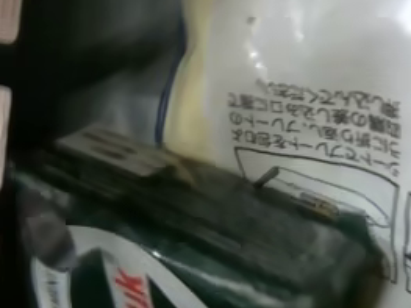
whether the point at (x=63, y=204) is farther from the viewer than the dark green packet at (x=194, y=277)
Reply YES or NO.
YES

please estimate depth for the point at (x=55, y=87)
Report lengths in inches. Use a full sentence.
From the viewpoint of this photo, the point at (x=55, y=87) is 5.0 inches away.

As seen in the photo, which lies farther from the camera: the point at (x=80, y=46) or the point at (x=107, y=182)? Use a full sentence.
Comparing the point at (x=80, y=46) with the point at (x=107, y=182), the object at greater depth is the point at (x=80, y=46).

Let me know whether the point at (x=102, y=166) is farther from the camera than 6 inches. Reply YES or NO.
NO

